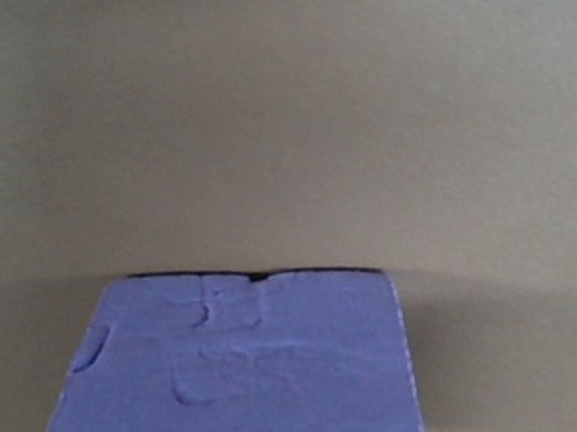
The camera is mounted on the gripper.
<question>What's the range from the camera to pixel (182,286)? Tell me briefly.</question>
<answer>Roughly 0.155m from the viewpoint.</answer>
<question>Could you check if pixel (135,163) is closer to the camera than 0.064m?</question>
<answer>No.</answer>
<question>I'd like the distance from the camera to pixel (212,354). Tell me briefly.</question>
<answer>That's 0.136m.</answer>
<question>Is pixel (81,67) less than 0.072m out from the lens?</question>
<answer>No.</answer>
<question>Checking: how far is pixel (186,92) from my camera right now? Tell me briefly.</question>
<answer>Approximately 0.144m.</answer>
